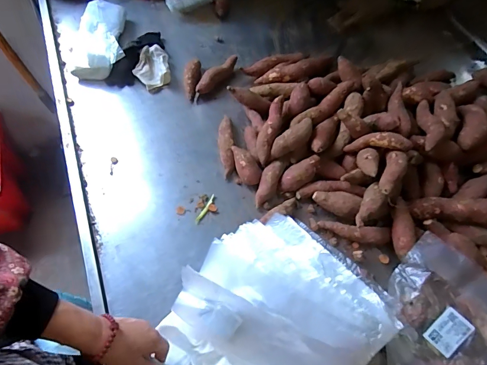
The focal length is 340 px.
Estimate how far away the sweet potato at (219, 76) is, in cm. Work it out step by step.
Opposite edges: (195, 94), (237, 57)
Actual size ~ 12.4 cm
Apparent size = sqrt((237 - 195)**2 + (94 - 57)**2) = 56 px
Distance = focal length * actual size / apparent size = 340 * 12.4 / 56 = 75.3 cm
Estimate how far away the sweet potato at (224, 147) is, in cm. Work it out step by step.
Opposite edges: (225, 115), (227, 179)
Actual size ~ 12.6 cm
Apparent size = sqrt((227 - 225)**2 + (179 - 115)**2) = 64 px
Distance = focal length * actual size / apparent size = 340 * 12.6 / 64 = 66.9 cm
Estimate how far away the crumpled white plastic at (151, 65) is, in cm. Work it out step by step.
Opposite edges: (153, 44), (153, 92)
Actual size ~ 10.7 cm
Apparent size = 92 - 44 = 48 px
Distance = focal length * actual size / apparent size = 340 * 10.7 / 48 = 75.8 cm
